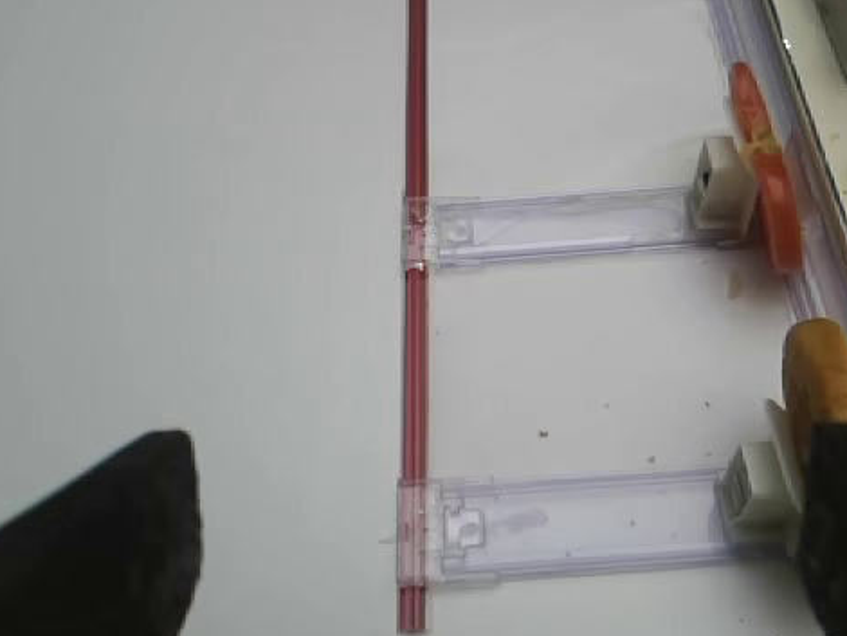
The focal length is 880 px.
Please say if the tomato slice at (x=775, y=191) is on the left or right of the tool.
Right
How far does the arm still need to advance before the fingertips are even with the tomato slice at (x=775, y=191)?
22.3cm
